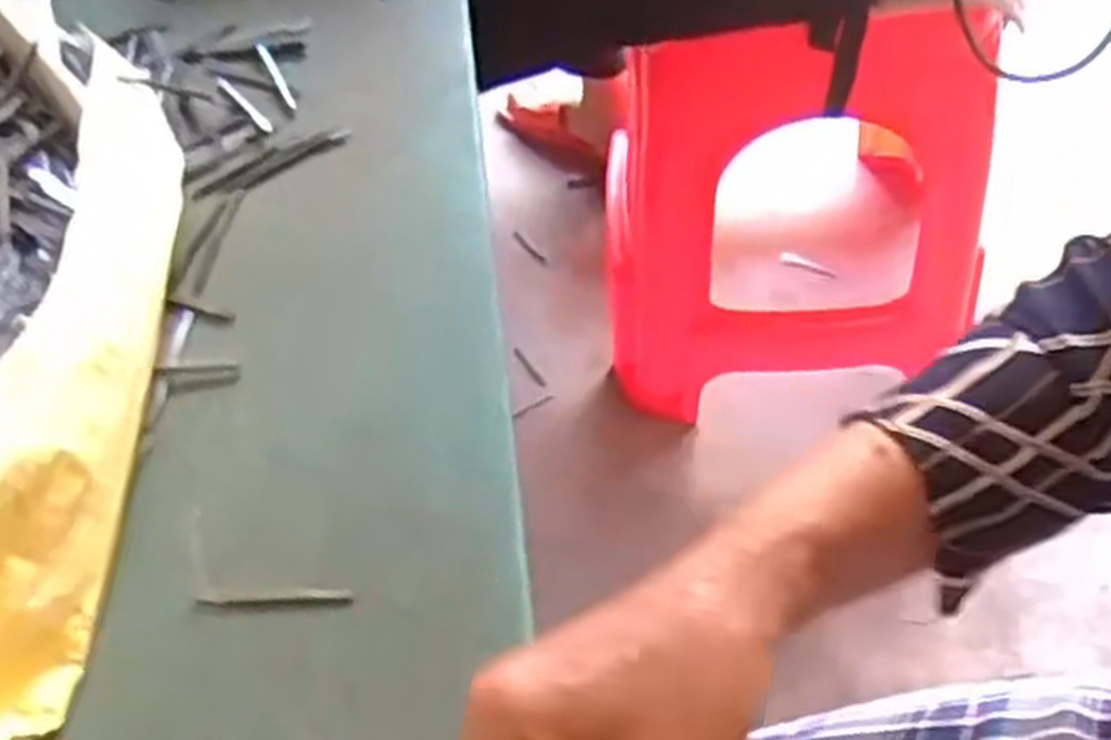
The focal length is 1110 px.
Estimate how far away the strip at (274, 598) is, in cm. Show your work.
Edges: (194, 603), (355, 598)
True size: about 6.6 cm
Size in pixels = sqrt((355 - 194)^2 + (603 - 598)^2) = 161 px
Distance = focal length * true size / size in pixels = 1110 * 6.6 / 161 = 45.5 cm
